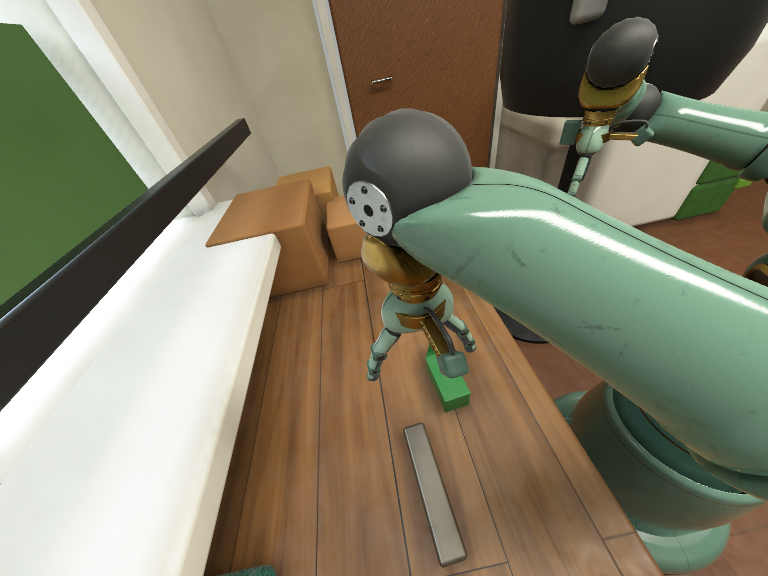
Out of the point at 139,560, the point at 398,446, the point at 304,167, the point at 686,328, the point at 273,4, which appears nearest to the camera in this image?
the point at 686,328

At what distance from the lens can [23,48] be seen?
544mm

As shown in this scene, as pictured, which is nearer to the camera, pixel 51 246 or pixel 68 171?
pixel 51 246

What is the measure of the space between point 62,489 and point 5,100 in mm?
689

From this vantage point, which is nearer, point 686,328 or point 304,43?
point 686,328

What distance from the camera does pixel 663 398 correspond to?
0.095 meters

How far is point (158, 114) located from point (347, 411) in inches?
35.26

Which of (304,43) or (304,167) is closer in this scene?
(304,43)

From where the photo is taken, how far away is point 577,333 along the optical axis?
4.02 inches

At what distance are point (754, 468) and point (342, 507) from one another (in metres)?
0.482

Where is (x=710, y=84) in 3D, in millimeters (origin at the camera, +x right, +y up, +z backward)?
(737, 460, -608)

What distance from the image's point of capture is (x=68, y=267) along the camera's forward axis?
297 mm

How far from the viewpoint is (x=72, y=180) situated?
0.581 meters

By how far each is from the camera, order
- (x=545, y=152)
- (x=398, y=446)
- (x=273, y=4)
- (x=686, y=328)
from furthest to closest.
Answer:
(x=545, y=152) > (x=273, y=4) > (x=398, y=446) > (x=686, y=328)

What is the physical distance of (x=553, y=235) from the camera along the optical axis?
0.098m

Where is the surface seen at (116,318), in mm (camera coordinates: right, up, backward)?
(-541, -62, -545)

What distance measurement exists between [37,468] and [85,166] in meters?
0.630

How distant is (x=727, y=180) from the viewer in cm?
167.5

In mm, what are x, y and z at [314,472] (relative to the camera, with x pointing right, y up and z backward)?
(-121, -320, -467)

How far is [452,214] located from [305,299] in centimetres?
74.0

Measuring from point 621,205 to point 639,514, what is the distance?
5.666 ft

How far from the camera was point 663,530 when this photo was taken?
2.164 feet

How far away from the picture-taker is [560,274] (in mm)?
98
